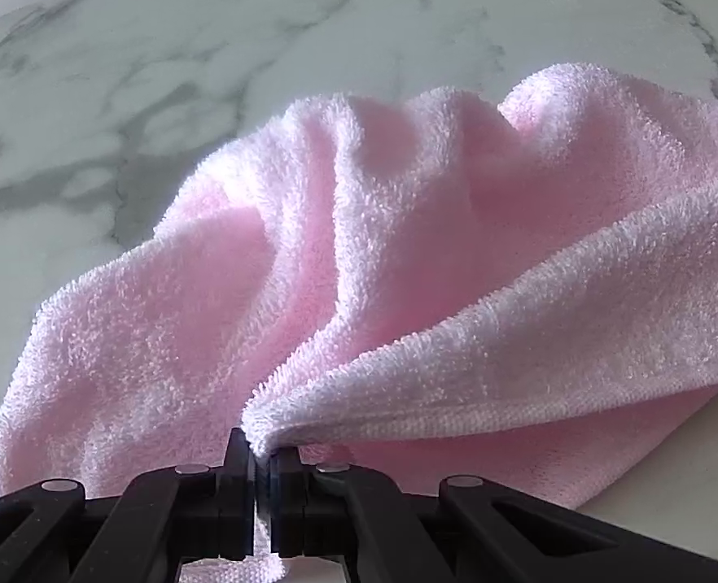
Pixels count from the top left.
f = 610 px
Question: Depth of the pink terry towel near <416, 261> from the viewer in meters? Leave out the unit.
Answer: 0.156

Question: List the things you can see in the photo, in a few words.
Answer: Pink towel, black gripper, marbled surface

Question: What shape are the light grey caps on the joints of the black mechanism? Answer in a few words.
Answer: Round, like small discs

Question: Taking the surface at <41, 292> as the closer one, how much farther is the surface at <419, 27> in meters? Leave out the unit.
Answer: 0.092

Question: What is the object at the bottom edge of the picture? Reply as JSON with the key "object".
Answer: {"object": "black gripper"}

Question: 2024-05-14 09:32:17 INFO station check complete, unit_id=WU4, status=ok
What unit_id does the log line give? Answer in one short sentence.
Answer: The unit_id is WU4.

